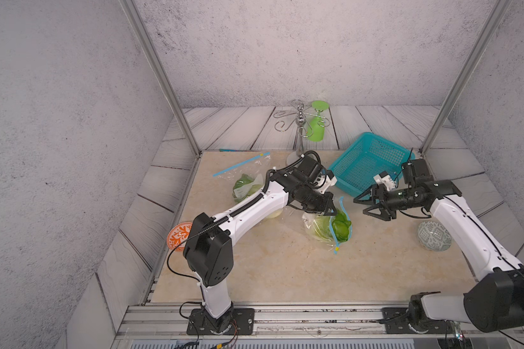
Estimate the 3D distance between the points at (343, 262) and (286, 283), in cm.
21.6
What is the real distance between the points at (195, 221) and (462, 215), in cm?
55.0
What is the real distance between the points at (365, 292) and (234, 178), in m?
0.676
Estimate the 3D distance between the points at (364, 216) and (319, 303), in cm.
37.6
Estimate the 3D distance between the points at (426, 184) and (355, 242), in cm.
43.4
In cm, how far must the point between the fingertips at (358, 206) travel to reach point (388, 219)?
9.6
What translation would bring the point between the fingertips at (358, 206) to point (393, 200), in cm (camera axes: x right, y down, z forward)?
7.6, -3.1, -8.9
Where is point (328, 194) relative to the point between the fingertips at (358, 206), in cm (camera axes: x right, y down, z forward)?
-10.1, -4.4, -5.0
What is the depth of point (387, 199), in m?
0.683
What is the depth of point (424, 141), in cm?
122.7
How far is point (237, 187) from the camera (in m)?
0.975
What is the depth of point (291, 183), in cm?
59.6
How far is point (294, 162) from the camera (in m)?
0.675
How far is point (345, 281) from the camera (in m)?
0.830
